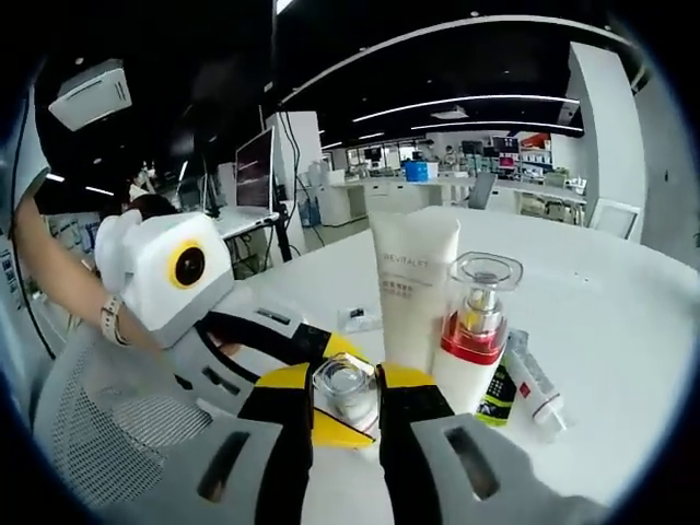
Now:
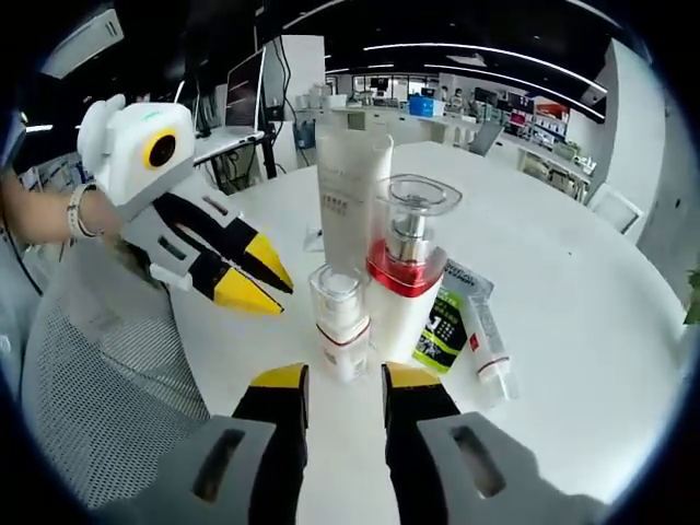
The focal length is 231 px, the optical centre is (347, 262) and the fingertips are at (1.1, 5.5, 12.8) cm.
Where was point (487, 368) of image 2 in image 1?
[541, 410]
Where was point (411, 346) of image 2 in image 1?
[475, 409]
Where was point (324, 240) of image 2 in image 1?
[384, 323]
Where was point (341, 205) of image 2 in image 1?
[407, 289]
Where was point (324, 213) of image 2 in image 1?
[386, 298]
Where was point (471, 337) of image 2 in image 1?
[521, 386]
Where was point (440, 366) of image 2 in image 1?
[497, 421]
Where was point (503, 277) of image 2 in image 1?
[533, 321]
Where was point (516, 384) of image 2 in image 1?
[569, 414]
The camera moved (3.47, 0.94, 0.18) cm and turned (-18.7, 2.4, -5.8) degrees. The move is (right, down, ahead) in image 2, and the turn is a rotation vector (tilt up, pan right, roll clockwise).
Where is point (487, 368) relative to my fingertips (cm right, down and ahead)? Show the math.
In image 1: (541, 410)
Lens distortion: too large to triangulate
Depth ≈ 16.2 cm
Right of the camera ≈ 12.4 cm
Down from the camera ≈ 9.5 cm
Offset = (right, down, depth) - fingertips = (12.4, 9.5, 16.2) - (1.1, 5.5, 12.8) = (11.3, 4.0, 3.4) cm
Between the fingers? no
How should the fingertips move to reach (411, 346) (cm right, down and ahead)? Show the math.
In image 1: (475, 409)
Lens distortion: too large to triangulate
Depth ≈ 16.2 cm
Right of the camera ≈ 4.9 cm
Down from the camera ≈ 6.3 cm
Offset = (right, down, depth) - fingertips = (4.9, 6.3, 16.2) - (1.1, 5.5, 12.8) = (3.8, 0.8, 3.4) cm
Between the fingers? no
